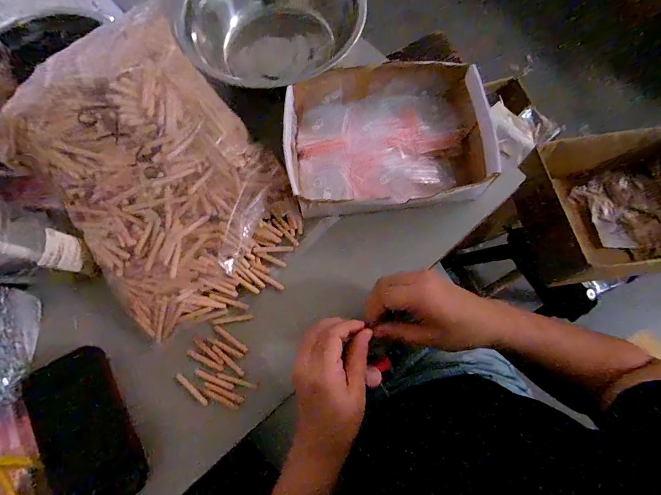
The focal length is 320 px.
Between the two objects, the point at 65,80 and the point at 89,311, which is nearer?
the point at 65,80

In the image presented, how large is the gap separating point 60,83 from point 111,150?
0.080 metres

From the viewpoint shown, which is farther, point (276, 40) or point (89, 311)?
point (276, 40)

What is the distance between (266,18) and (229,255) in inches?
14.54

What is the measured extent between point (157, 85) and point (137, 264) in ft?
0.654

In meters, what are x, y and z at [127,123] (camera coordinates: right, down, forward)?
(-0.214, -0.131, 0.338)

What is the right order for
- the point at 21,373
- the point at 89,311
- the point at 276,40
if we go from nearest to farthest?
the point at 21,373 → the point at 89,311 → the point at 276,40

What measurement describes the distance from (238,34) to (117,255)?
1.202 ft

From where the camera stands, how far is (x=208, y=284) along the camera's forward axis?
1.261 ft

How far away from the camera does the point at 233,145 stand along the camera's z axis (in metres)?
0.386

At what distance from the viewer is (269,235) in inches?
16.11

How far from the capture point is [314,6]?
0.480m

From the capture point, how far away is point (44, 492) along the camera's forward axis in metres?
0.355

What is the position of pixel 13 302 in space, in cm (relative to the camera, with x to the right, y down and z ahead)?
(-38.5, 6.7, 39.0)

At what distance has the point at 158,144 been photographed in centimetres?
35.4

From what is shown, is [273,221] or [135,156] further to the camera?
[273,221]

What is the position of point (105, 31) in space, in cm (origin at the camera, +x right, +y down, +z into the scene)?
(-24.9, -23.9, 35.5)

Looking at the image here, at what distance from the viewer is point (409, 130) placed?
428mm

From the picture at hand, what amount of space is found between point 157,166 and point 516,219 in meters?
0.712

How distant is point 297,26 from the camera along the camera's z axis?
49.8 centimetres

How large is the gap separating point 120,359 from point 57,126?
30.4 cm

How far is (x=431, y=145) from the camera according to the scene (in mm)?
435

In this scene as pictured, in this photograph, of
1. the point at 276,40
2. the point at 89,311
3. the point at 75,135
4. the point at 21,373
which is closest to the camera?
the point at 75,135
